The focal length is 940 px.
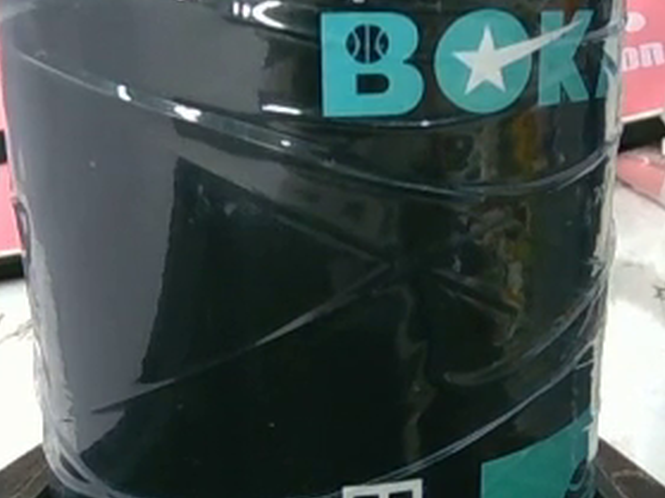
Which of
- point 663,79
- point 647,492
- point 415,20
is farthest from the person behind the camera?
point 663,79

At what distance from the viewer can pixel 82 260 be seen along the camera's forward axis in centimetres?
8.5

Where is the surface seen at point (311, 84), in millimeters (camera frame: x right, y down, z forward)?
(-2, -13, 75)

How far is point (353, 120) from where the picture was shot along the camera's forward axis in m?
0.076

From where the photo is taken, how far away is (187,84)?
3.00 inches

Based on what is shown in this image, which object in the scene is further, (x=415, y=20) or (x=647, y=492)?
(x=647, y=492)

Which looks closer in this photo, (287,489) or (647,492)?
(287,489)

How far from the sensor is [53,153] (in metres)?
0.085

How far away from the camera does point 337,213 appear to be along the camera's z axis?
0.255 feet

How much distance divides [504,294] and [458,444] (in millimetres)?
15

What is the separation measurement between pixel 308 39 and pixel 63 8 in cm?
2.1

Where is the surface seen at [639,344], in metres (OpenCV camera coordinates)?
(0.123, 0.038, 0.366)

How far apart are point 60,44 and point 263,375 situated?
1.29 inches

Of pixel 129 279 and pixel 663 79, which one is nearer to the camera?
pixel 129 279

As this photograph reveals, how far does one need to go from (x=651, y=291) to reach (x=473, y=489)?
314 millimetres

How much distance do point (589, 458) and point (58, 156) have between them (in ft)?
0.211

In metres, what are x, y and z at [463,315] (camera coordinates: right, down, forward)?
(0.012, 0.006, 0.083)

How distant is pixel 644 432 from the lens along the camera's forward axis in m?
0.347

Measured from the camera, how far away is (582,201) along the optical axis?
8.9 centimetres

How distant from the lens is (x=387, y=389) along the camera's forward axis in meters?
0.082

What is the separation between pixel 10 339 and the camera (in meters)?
0.427

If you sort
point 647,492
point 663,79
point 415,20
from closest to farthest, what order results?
point 415,20 → point 647,492 → point 663,79

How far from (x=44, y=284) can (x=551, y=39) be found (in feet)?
0.171
